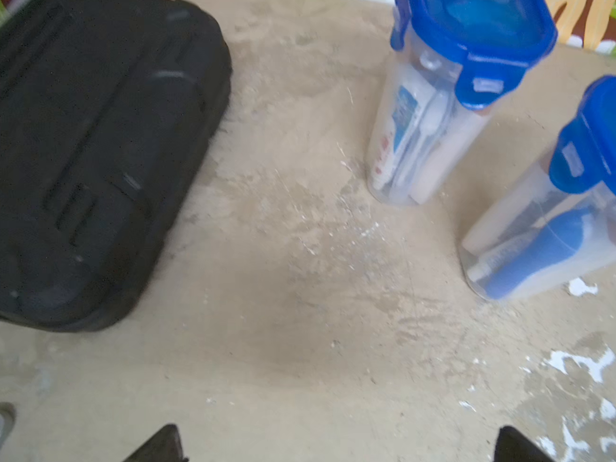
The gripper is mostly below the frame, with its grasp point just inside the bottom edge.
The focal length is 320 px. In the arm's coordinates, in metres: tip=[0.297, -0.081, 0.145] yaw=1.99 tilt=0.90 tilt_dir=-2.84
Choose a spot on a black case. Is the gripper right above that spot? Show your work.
Black case: at (43, 168)
Where the gripper would land: (308, 430)
Gap right in the picture: about -0.164 m
Gap up in the picture: about 0.131 m
Picture right, in the arm's axes = (cos(yaw), sin(yaw)) = (cos(1.99), sin(1.99)) = (-0.407, 0.913)
Picture up, in the arm's axes = (-sin(yaw), cos(yaw)) = (-0.913, -0.407)
Move = gap right * picture right + gap up * picture up = -0.164 * (-0.407, 0.913) + 0.131 * (-0.913, -0.407) = (-0.053, -0.203) m
Target = tip + move = (0.297, -0.081) + (-0.053, -0.203) = (0.244, -0.284) m
Length of the move = sqrt((-0.053)^2 + (-0.203)^2) = 0.210 m
Lined up (within 0.02 m)? 0.210 >= 0.02, so no
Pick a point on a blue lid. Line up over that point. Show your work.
Blue lid: at (489, 28)
Where the gripper would land: (308, 430)
Gap right in the picture: about 0.074 m
Gap up in the picture: about 0.175 m
Picture right, in the arm's axes = (cos(yaw), sin(yaw)) = (cos(1.99), sin(1.99)) = (-0.407, 0.913)
Picture up, in the arm's axes = (-sin(yaw), cos(yaw)) = (-0.913, -0.407)
Move = gap right * picture right + gap up * picture up = 0.074 * (-0.407, 0.913) + 0.175 * (-0.913, -0.407) = (-0.190, -0.004) m
Target = tip + move = (0.297, -0.081) + (-0.190, -0.004) = (0.107, -0.085) m
Length of the move = sqrt((-0.190)^2 + (-0.004)^2) = 0.190 m
Lined up already (within 0.02 m)? 0.190 >= 0.02, so no
